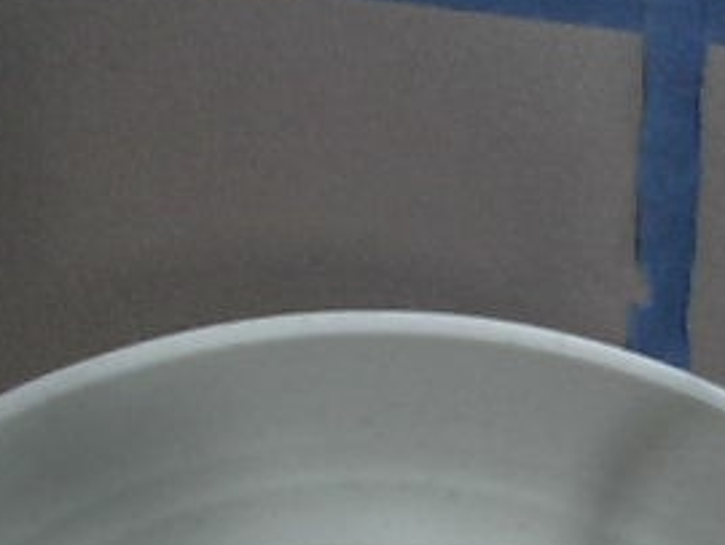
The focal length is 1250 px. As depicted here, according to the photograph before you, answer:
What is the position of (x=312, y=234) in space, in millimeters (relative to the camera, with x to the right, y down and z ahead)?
(-7, -5, 184)

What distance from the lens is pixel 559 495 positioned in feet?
0.543

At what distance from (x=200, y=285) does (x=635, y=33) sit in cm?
7.7

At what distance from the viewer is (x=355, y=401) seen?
15.9cm

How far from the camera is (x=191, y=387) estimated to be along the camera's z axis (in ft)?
0.506

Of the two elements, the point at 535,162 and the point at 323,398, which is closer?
the point at 323,398

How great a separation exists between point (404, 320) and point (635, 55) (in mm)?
67

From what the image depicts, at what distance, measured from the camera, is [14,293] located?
17.9cm

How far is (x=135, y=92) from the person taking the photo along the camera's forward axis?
0.187 meters

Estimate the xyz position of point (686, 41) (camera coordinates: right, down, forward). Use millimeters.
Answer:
(50, -36, 196)

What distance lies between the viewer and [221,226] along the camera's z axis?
18.3 centimetres

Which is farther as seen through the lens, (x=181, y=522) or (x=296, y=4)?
(x=296, y=4)

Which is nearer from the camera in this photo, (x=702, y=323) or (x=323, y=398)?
(x=323, y=398)

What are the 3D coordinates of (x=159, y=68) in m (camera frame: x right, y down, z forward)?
(-0.030, -0.030, 0.188)

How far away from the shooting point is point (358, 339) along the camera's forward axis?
6.08 inches

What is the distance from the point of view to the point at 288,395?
0.157m

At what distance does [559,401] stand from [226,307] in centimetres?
5.1

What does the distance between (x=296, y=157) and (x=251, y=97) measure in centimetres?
1.1

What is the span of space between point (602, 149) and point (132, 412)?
0.083 m

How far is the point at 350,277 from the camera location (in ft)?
0.599

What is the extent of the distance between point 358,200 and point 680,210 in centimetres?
4.9
